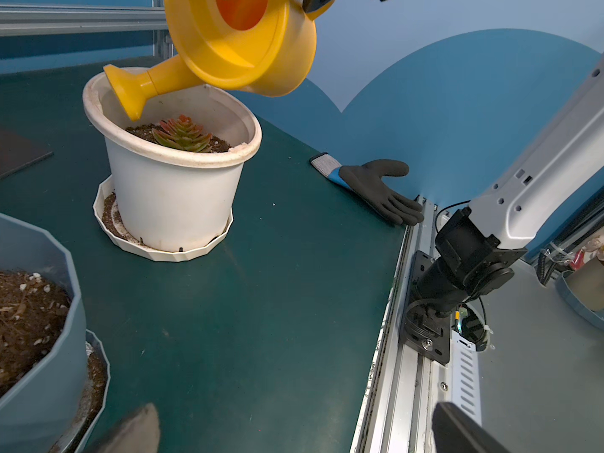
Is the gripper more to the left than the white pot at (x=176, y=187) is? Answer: no
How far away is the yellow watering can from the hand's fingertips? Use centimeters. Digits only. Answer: 22.0
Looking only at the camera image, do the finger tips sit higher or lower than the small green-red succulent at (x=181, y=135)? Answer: lower
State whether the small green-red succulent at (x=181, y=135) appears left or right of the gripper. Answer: left
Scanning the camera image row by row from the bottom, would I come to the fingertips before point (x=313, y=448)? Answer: no
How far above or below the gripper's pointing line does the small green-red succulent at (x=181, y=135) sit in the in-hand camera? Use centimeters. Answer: up: 5.2
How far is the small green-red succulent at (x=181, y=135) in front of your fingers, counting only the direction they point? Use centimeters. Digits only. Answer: 25.4
